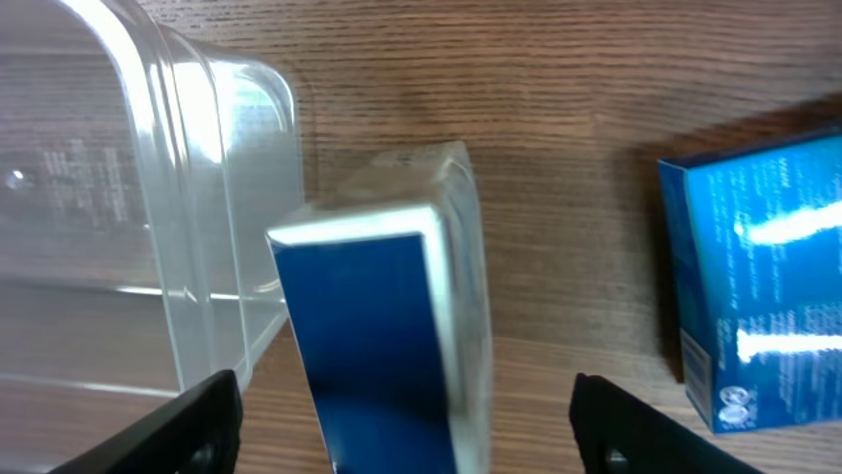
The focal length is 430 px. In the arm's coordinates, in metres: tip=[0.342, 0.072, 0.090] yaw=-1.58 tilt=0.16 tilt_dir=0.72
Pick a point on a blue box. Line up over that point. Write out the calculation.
Blue box: at (753, 199)
Spot straight below the gripper: (416, 392)
Gap right in the picture ≈ 0.104 m
Gap up in the picture ≈ 0.031 m
Picture right, in the arm's axes = (cos(yaw), sin(yaw)) = (cos(-1.58), sin(-1.58)) = (-0.009, -1.000)
Picture up, in the arm's axes = (-sin(yaw), cos(yaw)) = (1.000, -0.009)
Move = gap right * picture right + gap up * picture up = 0.104 * (-0.009, -1.000) + 0.031 * (1.000, -0.009) = (0.030, -0.104) m
Target = tip + move = (0.342, 0.072) + (0.030, -0.104) = (0.372, -0.032) m
Distance to move = sqrt(0.030^2 + (-0.104)^2) = 0.108 m
Lined up before moving (within 0.02 m)? 0.108 >= 0.02, so no
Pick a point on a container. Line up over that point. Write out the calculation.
Container: at (107, 270)
Spot straight below the gripper: (416, 392)
Gap right in the picture ≈ -0.172 m
Gap up in the picture ≈ -0.022 m (measured parallel to the ground, though from here the point appears above the landing spot)
Picture right, in the arm's axes = (cos(yaw), sin(yaw)) = (cos(-1.58), sin(-1.58)) = (-0.009, -1.000)
Picture up, in the arm's axes = (-sin(yaw), cos(yaw)) = (1.000, -0.009)
Move = gap right * picture right + gap up * picture up = -0.172 * (-0.009, -1.000) + (-0.022) * (1.000, -0.009) = (-0.020, 0.172) m
Target = tip + move = (0.342, 0.072) + (-0.020, 0.172) = (0.322, 0.244) m
Distance to move = sqrt((-0.020)^2 + 0.172^2) = 0.173 m
Lined up before moving (within 0.02 m)? 0.173 >= 0.02, so no
